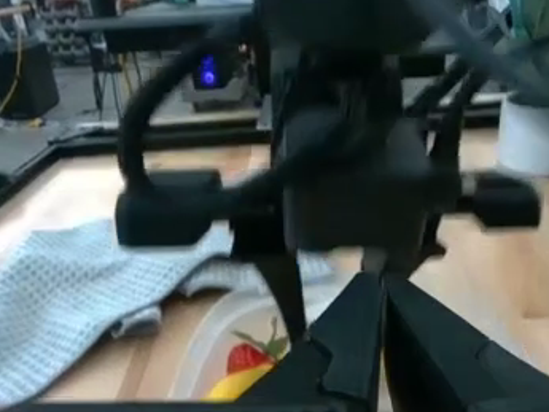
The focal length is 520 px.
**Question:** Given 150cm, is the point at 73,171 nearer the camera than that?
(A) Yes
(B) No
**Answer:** (A)

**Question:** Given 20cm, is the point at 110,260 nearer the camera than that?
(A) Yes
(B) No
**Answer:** (B)

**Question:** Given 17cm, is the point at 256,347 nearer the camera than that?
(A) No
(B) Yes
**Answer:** (A)

